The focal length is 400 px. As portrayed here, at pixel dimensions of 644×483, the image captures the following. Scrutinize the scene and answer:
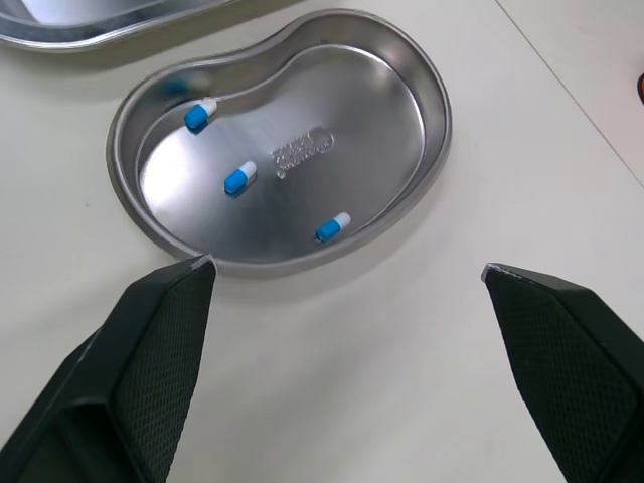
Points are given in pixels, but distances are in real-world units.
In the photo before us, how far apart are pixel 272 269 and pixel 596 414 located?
122mm

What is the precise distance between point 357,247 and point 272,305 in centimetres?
4.7

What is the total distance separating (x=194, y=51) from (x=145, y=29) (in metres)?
0.03

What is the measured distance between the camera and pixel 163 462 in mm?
67

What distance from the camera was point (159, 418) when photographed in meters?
0.07

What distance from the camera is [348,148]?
0.21m

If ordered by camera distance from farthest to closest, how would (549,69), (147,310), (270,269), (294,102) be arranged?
(549,69) > (294,102) > (270,269) > (147,310)

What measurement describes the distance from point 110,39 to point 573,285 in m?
0.20

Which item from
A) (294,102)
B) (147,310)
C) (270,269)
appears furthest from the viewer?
(294,102)

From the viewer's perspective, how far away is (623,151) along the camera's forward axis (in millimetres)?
271

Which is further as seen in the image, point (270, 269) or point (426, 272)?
point (426, 272)

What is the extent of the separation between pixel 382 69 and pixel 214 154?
0.11 metres

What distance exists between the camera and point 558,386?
7.2 cm

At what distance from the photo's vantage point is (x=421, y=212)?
21.3cm

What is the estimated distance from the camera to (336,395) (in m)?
0.17

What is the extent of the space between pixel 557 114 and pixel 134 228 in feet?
0.90

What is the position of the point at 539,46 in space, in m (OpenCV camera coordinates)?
(0.155, -0.142, 0.279)

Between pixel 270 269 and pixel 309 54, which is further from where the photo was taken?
pixel 309 54

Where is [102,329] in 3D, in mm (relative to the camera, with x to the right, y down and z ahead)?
(-36, 14, 63)

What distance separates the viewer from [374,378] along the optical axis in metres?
0.18

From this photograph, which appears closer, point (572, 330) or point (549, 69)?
point (572, 330)

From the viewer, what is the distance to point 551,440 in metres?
0.07

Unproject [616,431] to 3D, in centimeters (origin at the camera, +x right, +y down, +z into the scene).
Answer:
(4.4, 2.8, 5.9)
